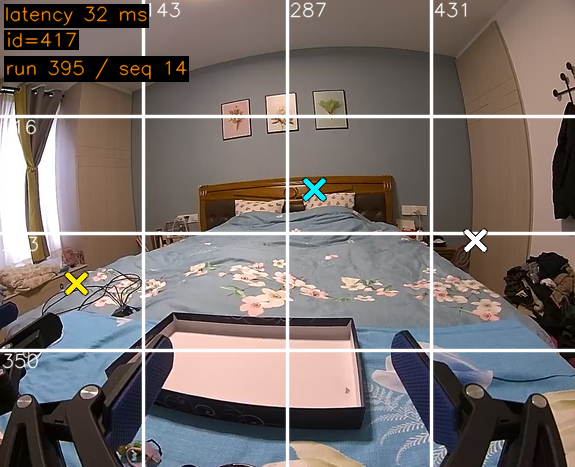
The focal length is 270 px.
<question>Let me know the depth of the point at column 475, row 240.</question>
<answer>6.9 ft.</answer>
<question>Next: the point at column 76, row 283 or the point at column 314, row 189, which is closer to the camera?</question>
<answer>The point at column 76, row 283.</answer>
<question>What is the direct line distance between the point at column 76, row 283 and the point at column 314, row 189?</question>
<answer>6.3 ft.</answer>
